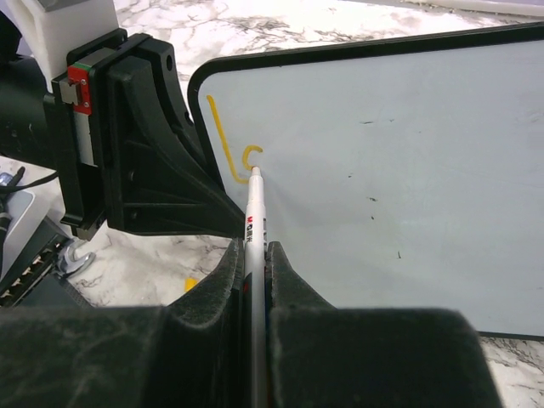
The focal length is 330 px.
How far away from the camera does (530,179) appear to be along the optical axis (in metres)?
0.155

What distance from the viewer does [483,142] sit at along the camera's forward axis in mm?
146

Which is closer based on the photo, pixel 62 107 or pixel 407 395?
pixel 407 395

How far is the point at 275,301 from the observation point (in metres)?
0.084

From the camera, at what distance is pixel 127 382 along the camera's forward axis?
0.032 metres

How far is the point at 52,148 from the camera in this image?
153 millimetres

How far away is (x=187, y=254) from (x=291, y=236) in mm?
171

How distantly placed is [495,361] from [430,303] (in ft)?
0.249

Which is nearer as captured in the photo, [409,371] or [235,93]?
[409,371]

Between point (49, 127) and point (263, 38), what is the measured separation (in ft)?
1.314

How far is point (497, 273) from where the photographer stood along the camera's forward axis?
202 mm

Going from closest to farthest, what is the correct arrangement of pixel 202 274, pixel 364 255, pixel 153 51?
1. pixel 153 51
2. pixel 364 255
3. pixel 202 274

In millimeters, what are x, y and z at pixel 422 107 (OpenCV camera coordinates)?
(63, -42, 141)

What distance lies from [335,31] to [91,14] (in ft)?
1.268

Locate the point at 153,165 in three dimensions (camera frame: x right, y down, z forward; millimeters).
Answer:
(-64, -22, 176)

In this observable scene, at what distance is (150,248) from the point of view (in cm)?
35.6

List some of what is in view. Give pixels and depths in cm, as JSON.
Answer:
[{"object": "white marker", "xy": [254, 212], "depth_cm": 15.7}, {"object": "whiteboard", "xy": [407, 169], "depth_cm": 16.2}]

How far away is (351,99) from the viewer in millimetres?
144
